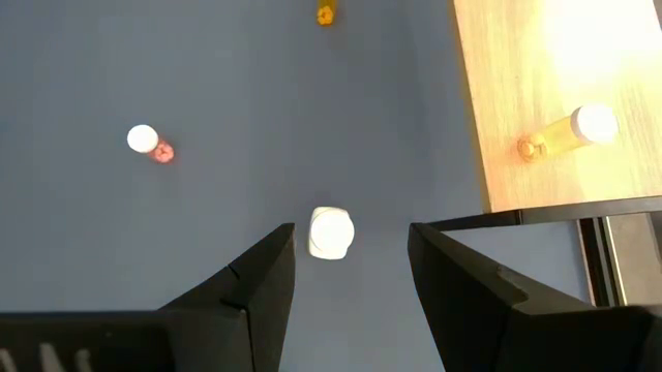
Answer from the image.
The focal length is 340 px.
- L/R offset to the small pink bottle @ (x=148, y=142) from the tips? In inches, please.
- The lateral offset of the small pink bottle @ (x=148, y=142) from the gripper fingertips is 7.2 in left.
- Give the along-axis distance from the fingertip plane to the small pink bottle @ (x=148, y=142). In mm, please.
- Depth-wise, along the approach, the small pink bottle @ (x=148, y=142) lies in front of the fingers by 220 mm.
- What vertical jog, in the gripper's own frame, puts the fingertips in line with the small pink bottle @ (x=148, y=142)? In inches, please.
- For the arm to point straight at the small pink bottle @ (x=148, y=142), its up/down shift in the end effector's frame is 0.8 in down.
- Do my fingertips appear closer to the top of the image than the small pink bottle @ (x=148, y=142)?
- No.
